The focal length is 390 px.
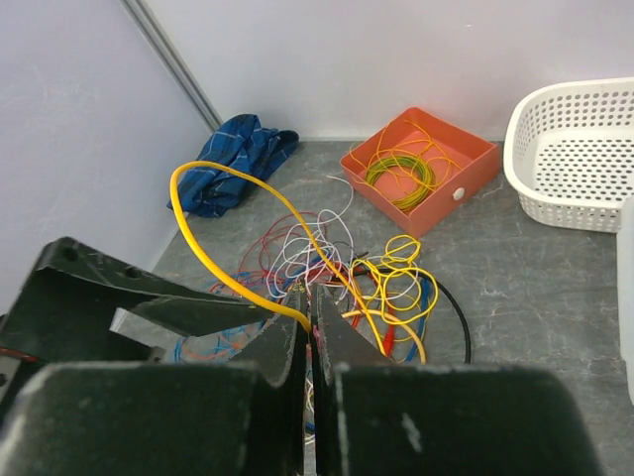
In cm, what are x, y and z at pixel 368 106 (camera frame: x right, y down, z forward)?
(10.5, -26.2, 76.8)

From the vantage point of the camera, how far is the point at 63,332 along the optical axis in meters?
0.204

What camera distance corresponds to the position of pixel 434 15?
58.2 cm

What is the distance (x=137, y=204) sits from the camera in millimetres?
830

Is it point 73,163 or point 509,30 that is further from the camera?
point 73,163

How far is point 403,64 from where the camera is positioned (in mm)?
669

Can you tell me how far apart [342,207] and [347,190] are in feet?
0.136

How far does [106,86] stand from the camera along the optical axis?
0.741m

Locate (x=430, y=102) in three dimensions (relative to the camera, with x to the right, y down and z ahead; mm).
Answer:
(212, -251, 710)

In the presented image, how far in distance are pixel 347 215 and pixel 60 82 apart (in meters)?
0.556

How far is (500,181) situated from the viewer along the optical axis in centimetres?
62.9

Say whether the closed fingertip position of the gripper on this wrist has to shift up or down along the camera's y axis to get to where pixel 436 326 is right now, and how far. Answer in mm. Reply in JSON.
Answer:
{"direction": "down", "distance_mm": 100}

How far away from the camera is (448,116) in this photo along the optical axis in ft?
2.360

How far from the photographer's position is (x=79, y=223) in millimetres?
731

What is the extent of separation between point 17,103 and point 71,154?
11.0 centimetres

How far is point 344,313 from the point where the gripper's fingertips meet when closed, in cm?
42.9

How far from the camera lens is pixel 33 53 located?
24.90 inches

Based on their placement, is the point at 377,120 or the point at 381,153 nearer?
the point at 381,153

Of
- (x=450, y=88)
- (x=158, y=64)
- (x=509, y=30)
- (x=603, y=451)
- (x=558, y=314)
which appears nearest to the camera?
(x=603, y=451)

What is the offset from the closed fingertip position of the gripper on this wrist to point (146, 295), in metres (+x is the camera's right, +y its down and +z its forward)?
(-0.092, 0.011, 0.066)

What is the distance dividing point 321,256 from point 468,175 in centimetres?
26.1

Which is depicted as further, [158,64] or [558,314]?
[158,64]

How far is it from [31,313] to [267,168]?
0.666m

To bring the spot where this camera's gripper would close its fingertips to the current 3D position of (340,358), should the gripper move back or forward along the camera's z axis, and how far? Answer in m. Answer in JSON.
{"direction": "back", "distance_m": 0.071}

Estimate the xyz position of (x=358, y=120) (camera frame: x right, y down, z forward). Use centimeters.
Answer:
(9.0, -24.7, 80.9)

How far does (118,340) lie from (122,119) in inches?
26.55

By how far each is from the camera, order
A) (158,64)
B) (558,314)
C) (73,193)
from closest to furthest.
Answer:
(558,314)
(73,193)
(158,64)
